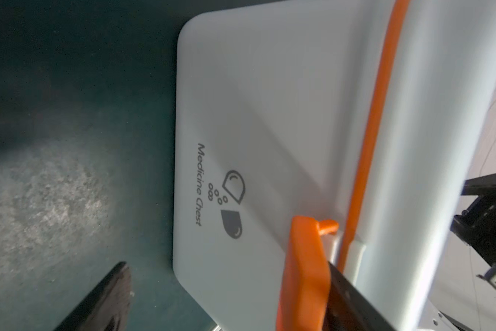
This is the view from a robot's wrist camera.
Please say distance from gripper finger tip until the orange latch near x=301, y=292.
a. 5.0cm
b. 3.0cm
b
